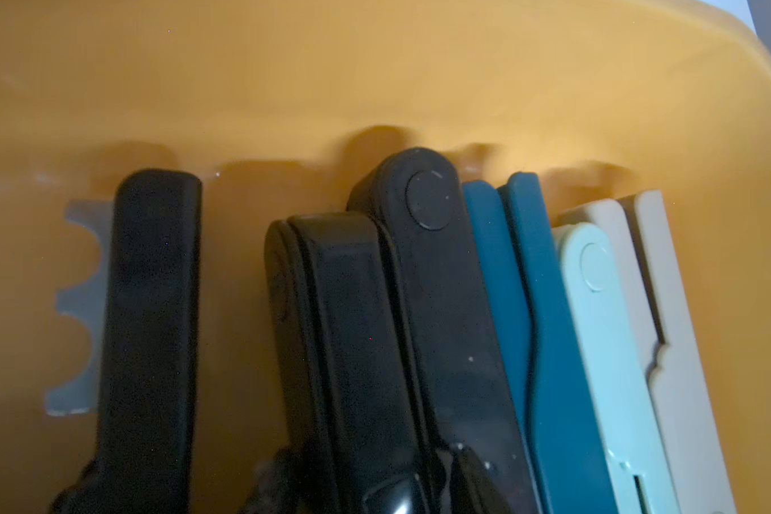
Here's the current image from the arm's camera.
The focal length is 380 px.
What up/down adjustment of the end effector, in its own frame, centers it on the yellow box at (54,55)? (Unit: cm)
up: 8.6 cm

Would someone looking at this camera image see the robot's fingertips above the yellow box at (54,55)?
no

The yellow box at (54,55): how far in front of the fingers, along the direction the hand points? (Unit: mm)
around 9 mm

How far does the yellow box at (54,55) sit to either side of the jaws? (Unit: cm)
left: 5.4 cm

